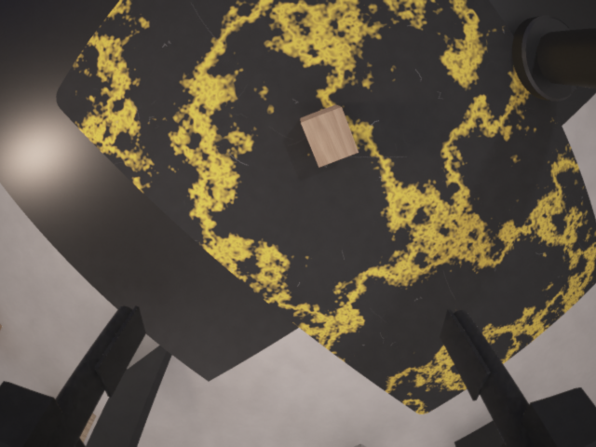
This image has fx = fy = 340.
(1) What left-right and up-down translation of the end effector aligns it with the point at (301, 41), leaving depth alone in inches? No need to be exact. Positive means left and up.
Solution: 0, 5
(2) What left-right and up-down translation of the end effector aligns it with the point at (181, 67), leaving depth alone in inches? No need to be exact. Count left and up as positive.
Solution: 4, 4
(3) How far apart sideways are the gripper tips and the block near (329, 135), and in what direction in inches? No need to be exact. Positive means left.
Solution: -1
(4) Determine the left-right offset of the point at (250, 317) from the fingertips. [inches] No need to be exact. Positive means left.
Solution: 2
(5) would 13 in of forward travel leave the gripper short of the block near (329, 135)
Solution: no
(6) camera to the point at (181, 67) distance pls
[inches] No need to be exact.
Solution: 10
